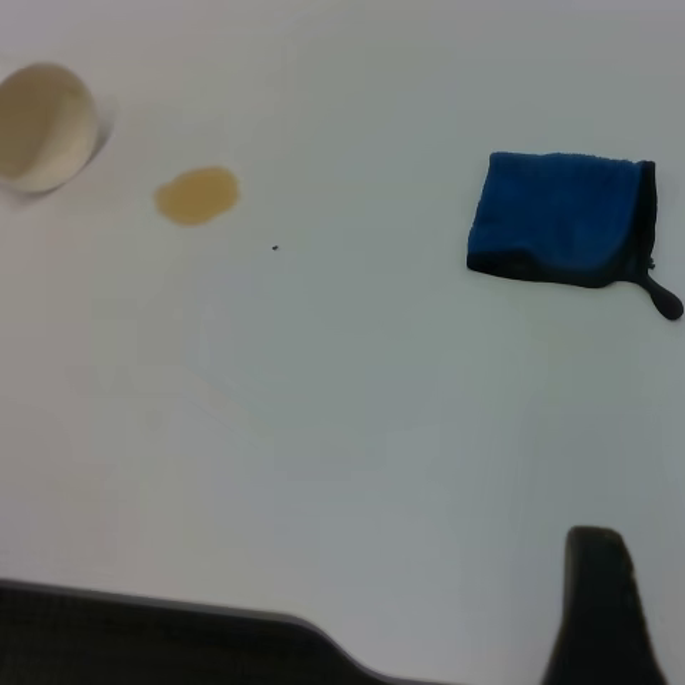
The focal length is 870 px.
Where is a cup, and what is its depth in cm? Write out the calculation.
Location: (42, 124)
Edge pixels: (51, 63), (51, 190)
Size in pixels = 190 - 63 = 127 px
True size ~ 8.9 cm
Depth = focal length * true size / size in pixels = 870 * 8.9 / 127 = 61.0 cm
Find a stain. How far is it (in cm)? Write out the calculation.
Location: (197, 194)
Edge pixels: (163, 215), (234, 175)
Size in pixels = sqrt((234 - 163)**2 + (215 - 175)**2) = 81 px
True size ~ 5.8 cm
Depth = focal length * true size / size in pixels = 870 * 5.8 / 81 = 62.3 cm
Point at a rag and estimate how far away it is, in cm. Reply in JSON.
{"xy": [562, 219], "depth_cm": 59.6}
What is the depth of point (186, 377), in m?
0.545
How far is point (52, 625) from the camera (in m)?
0.463
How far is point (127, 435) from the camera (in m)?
0.523
